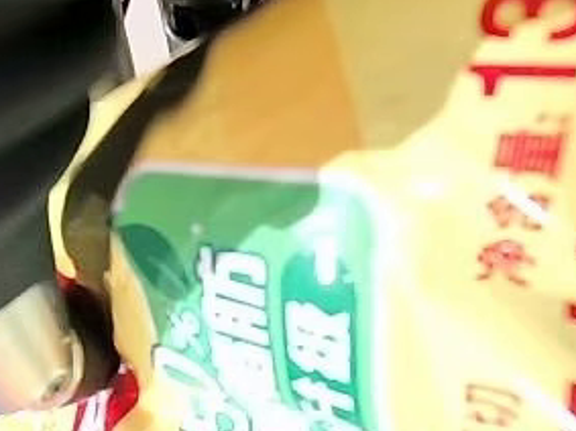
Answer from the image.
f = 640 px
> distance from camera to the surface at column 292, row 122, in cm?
7.8
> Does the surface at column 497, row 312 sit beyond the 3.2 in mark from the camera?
No
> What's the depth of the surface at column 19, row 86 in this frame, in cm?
6.3
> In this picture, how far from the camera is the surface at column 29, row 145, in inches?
2.8
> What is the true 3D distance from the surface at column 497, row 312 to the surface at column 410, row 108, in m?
0.024
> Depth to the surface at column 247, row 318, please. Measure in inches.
3.0
